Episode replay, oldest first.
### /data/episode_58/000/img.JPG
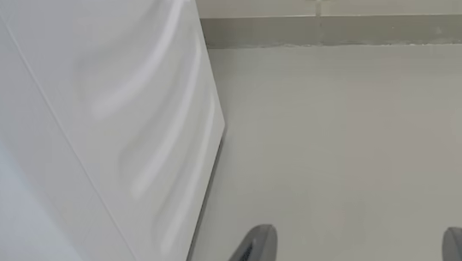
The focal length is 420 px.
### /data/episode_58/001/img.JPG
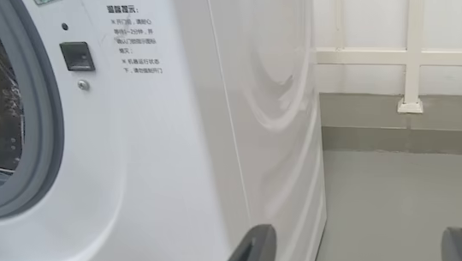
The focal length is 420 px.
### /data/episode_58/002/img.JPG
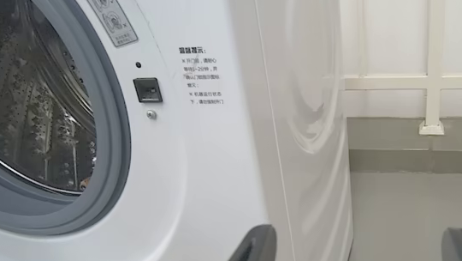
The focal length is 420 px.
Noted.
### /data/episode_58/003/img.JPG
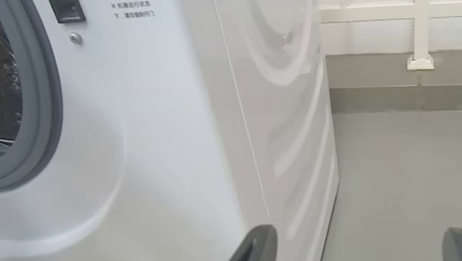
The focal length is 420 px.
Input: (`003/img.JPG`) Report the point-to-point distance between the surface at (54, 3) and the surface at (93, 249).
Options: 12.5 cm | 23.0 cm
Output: 23.0 cm
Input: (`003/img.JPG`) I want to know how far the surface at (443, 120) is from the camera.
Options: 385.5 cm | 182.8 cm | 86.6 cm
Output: 86.6 cm
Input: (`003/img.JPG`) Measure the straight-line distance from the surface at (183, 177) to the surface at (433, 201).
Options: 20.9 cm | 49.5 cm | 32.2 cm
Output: 49.5 cm
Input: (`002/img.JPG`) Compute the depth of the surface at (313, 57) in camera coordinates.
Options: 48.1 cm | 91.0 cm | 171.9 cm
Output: 48.1 cm
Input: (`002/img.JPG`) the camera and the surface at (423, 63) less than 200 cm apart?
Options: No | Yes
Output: Yes
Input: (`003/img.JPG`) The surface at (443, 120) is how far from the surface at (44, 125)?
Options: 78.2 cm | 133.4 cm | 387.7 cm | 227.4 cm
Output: 78.2 cm
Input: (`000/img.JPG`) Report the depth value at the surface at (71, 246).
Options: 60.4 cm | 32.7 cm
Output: 32.7 cm
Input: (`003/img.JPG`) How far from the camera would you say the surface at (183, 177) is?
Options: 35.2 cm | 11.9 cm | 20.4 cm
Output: 35.2 cm
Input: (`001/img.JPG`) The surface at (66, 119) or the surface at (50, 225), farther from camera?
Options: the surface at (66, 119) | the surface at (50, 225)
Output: the surface at (50, 225)
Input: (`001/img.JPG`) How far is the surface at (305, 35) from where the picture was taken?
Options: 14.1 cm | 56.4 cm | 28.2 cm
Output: 56.4 cm
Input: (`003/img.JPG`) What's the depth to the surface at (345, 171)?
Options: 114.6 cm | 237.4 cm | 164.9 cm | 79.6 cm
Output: 79.6 cm
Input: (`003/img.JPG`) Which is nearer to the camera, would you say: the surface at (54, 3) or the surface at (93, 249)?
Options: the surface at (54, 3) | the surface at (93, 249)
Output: the surface at (54, 3)
